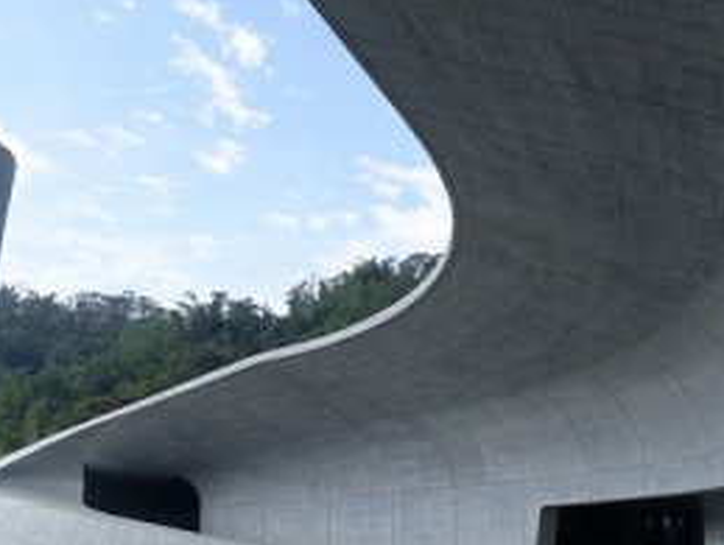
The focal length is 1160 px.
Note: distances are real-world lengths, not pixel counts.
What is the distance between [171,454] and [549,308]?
17922mm

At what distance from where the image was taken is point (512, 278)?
1786 cm

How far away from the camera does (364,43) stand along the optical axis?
33.7ft

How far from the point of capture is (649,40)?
9.18 meters

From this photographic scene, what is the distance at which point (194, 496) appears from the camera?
41116 millimetres

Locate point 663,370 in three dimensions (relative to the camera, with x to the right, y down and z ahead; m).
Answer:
(5.17, 1.68, 19.65)

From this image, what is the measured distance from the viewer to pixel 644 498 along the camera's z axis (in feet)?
74.2

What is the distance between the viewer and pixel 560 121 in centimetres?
1141

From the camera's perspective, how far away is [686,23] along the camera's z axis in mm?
8724

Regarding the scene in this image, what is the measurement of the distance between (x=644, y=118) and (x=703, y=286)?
5676 millimetres

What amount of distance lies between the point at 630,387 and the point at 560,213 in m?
7.34

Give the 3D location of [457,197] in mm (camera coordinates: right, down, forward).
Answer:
(1215, -955, 14738)

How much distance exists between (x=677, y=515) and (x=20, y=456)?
19.4 metres

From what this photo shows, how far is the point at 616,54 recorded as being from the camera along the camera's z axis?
9.59 metres

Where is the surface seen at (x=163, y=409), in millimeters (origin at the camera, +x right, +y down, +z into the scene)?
(-5134, 3561, 29913)

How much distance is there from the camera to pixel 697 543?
24256 millimetres

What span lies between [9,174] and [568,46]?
36.0ft

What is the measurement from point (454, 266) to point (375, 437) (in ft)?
36.4
